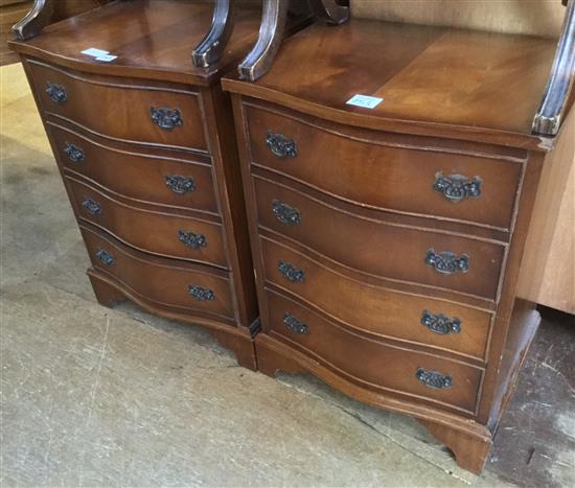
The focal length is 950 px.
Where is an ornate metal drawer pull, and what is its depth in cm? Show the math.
Location: (457, 186)
Opposite edges: (434, 183), (480, 190)
Size in the image = √((480 - 434)² + (190 - 183)²) = 47 px
Real size ≈ 6.3 cm
Depth = focal length · real size / size in the image = 950 · 6.3 / 47 = 127.3 cm
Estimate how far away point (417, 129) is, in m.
1.26
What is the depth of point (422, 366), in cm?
151.7
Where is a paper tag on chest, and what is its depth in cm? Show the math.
Location: (365, 101)
Opposite edges: (346, 101), (383, 100)
Size in the image = √((383 - 346)² + (101 - 100)²) = 37 px
Real size ≈ 5.1 cm
Depth = focal length · real size / size in the image = 950 · 5.1 / 37 = 130.9 cm
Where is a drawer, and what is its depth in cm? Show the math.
Location: (387, 169)
Opposite edges: (249, 136), (514, 201)
Size in the image = √((514 - 249)² + (201 - 136)²) = 273 px
Real size ≈ 38.6 cm
Depth = focal length · real size / size in the image = 950 · 38.6 / 273 = 134.3 cm
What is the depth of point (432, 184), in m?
1.31
